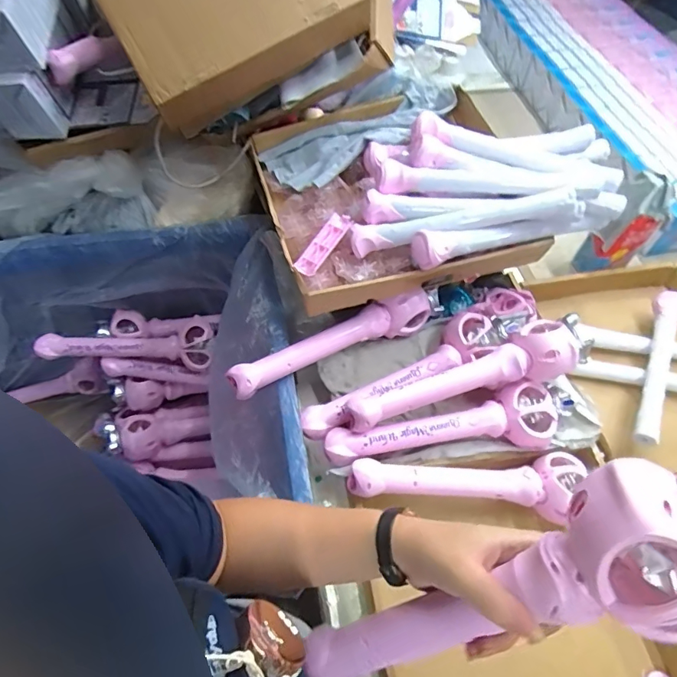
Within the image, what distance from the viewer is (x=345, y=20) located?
2.106 ft

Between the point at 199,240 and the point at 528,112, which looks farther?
the point at 528,112

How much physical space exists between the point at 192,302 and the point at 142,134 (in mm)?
332

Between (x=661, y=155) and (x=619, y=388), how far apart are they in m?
0.581

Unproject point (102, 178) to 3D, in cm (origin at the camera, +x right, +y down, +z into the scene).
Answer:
(-39.3, -26.7, 76.2)

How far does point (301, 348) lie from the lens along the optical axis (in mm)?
671

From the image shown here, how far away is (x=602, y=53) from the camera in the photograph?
127.5 cm

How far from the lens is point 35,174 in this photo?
2.533 feet

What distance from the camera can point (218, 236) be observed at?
32.59 inches

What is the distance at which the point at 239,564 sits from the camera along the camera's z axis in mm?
387

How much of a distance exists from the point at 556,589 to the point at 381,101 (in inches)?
30.22

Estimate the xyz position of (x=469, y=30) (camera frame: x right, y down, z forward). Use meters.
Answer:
(0.291, -0.686, 1.020)

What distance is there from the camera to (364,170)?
77.2cm

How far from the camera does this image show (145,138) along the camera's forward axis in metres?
0.778

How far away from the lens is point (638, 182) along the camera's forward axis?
78.5cm

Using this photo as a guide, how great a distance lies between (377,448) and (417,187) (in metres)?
0.380

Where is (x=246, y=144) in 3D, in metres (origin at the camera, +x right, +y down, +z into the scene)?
(-0.162, -0.344, 0.813)

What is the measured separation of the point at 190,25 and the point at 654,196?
3.218 feet

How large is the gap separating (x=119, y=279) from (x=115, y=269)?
2.4cm

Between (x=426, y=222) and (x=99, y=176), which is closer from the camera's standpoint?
(x=426, y=222)

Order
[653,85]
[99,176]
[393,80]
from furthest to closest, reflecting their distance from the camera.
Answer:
[653,85]
[393,80]
[99,176]

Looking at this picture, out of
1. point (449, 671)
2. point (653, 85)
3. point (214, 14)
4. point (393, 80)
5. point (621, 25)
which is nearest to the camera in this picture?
point (449, 671)

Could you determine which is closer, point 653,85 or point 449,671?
point 449,671
